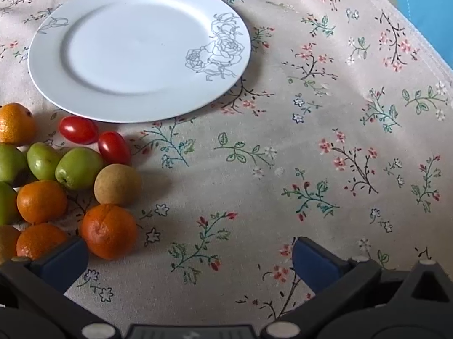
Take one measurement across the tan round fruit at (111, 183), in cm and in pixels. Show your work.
Actual span: about 2.9 cm
Opposite edges: (94, 182), (141, 187)
Span in pixels = sqrt((141 - 94)^2 + (187 - 182)^2) = 47 px
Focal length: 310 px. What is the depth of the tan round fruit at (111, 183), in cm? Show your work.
Distance = focal length * actual span / span in pixels = 310 * 2.9 / 47 = 19.1 cm
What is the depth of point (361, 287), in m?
0.069
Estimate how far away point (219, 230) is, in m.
0.195
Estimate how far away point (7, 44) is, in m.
0.274
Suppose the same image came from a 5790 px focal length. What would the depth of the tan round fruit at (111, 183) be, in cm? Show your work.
Distance = focal length * actual span / span in pixels = 5790 * 2.9 / 47 = 357.3 cm
